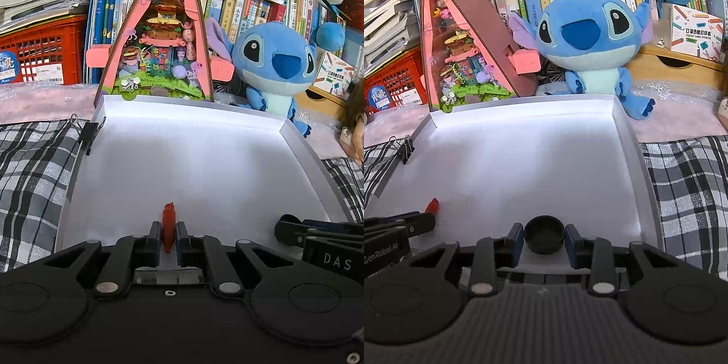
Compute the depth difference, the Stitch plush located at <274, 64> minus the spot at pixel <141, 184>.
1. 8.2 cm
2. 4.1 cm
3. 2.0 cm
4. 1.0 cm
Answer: 2
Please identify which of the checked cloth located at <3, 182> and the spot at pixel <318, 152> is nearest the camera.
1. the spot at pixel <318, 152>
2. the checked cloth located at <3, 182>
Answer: 2
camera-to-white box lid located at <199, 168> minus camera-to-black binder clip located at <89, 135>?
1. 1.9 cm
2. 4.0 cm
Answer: 2
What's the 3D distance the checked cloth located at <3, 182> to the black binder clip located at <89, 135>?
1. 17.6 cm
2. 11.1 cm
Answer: 2
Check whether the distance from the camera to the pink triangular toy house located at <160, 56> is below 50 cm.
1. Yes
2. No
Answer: 1
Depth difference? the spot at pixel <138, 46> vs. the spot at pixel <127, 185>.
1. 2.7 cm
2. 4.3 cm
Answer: 2
